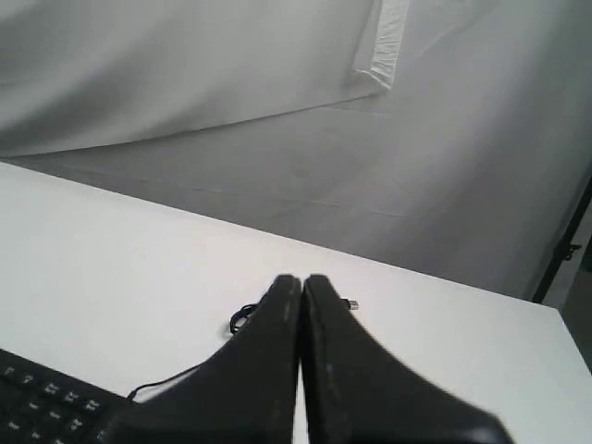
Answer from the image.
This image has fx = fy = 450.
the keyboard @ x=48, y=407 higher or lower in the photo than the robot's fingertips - lower
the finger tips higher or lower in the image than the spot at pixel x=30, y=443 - higher
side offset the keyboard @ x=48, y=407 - 181 millimetres left
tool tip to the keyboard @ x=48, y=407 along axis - 166 millimetres
